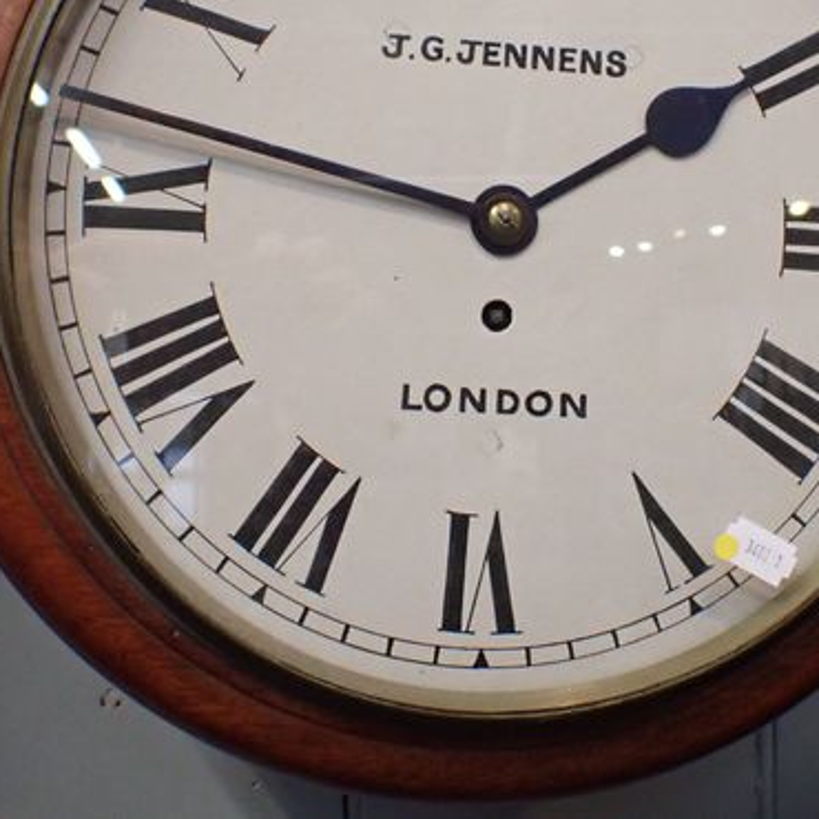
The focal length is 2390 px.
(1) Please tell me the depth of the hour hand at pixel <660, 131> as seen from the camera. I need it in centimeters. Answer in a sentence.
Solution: The hour hand at pixel <660, 131> sits about 80cm away.
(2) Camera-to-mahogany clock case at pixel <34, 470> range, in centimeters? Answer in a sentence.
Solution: That's 76cm.
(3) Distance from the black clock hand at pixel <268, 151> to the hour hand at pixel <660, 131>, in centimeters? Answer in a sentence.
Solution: The distance is about 13cm.
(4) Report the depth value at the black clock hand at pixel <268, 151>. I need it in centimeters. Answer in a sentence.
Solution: The camera is 79cm from the black clock hand at pixel <268, 151>.
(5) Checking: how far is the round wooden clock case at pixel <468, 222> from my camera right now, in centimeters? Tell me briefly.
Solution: Around 79cm.
